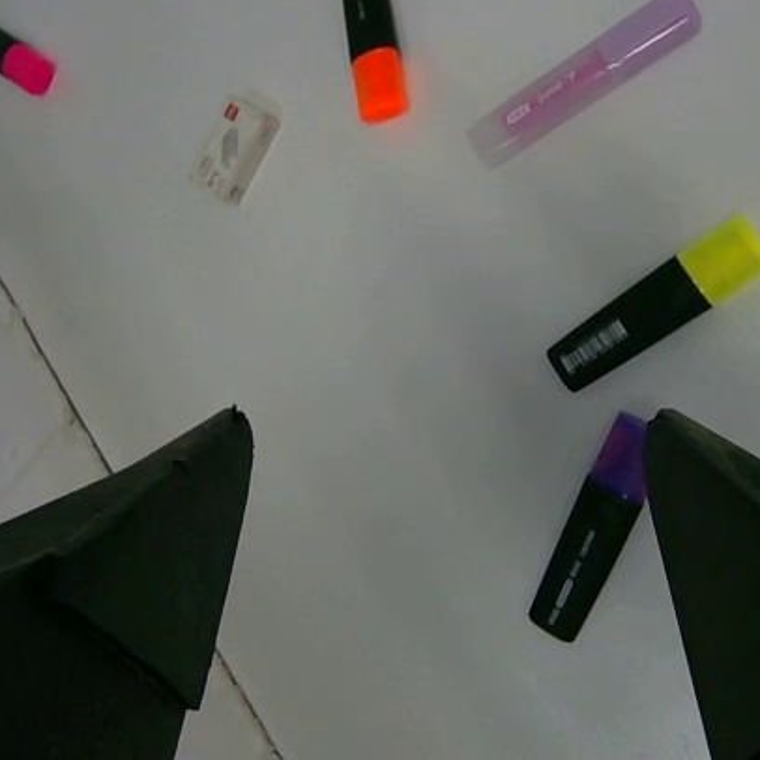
> Spin the picture a full turn in its own plane. Which side of the yellow-capped highlighter at (661, 304) is the orange-capped highlighter at (369, 27) on then, left or right?
left
> Is the yellow-capped highlighter at (661, 304) more or less of a hazard to an arm working on the right side of the view than to one on the left?
more
> Relative to the orange-capped highlighter at (369, 27), is a rightward gripper move in the camera view a move toward or away from it?
away from
